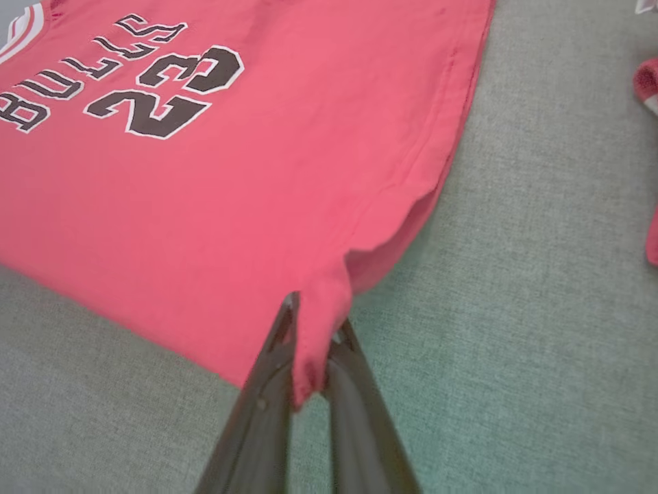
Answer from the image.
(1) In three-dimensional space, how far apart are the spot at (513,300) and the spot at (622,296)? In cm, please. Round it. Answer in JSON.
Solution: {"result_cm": 4}
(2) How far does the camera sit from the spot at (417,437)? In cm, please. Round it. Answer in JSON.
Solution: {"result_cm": 14}
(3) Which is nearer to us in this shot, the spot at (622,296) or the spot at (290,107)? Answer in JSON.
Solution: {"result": "spot at (622,296)"}
